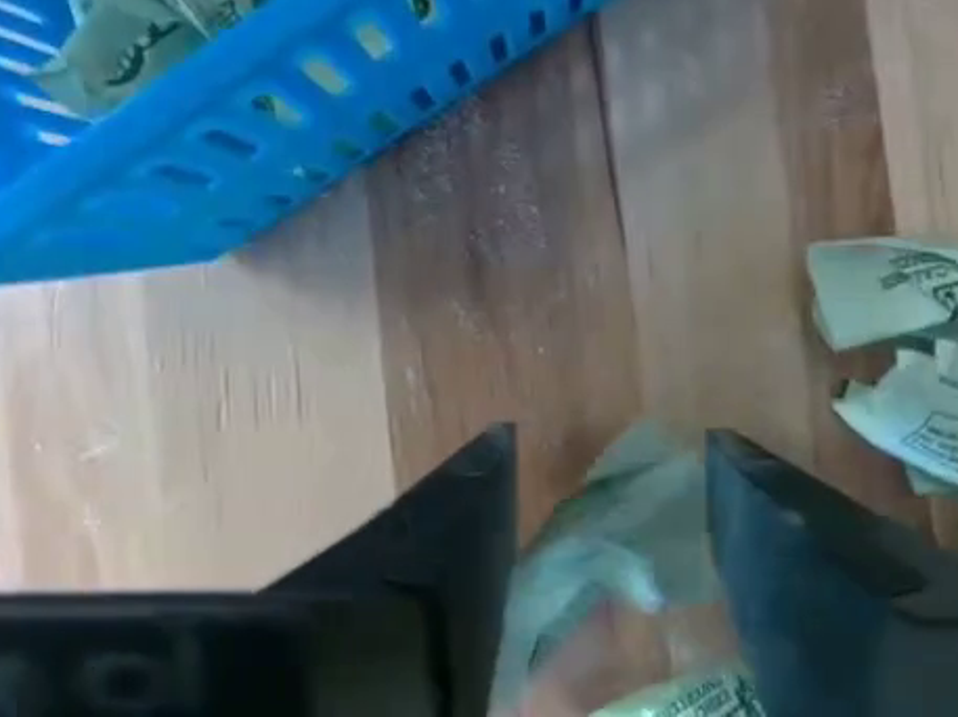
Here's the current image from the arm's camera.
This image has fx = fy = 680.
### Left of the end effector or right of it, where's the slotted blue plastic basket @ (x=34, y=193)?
left

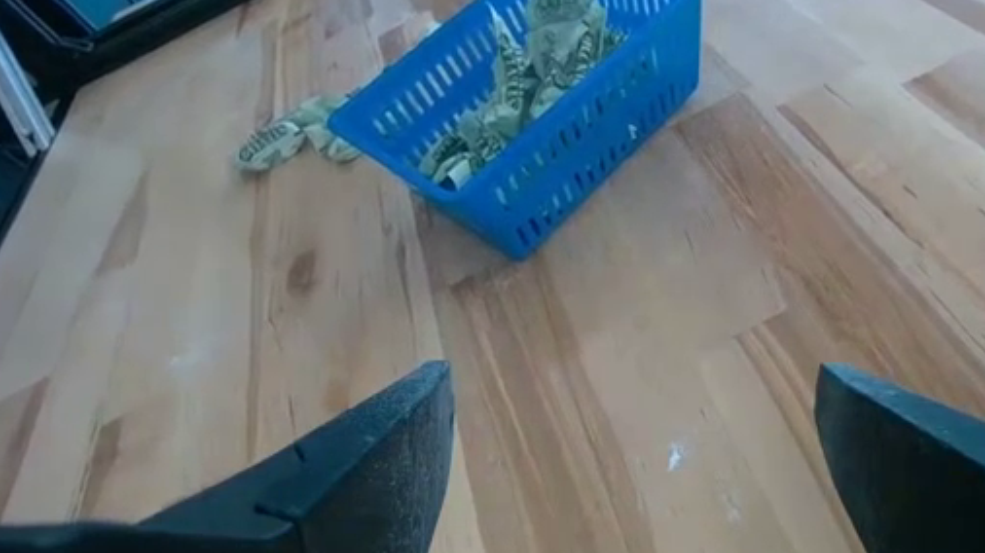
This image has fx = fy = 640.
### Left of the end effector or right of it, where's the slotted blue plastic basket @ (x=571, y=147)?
left

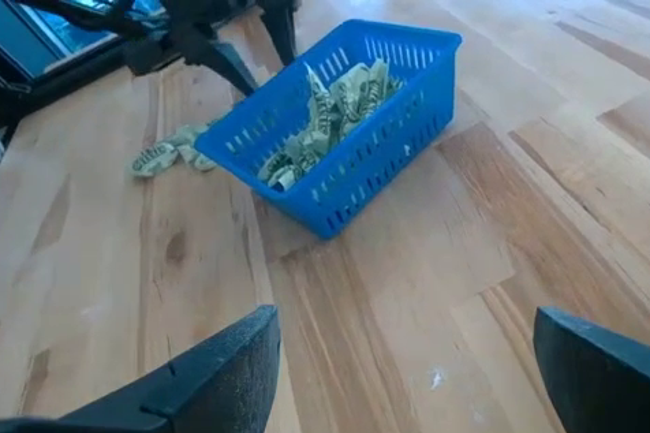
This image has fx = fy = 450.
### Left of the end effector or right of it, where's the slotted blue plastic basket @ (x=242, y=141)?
left

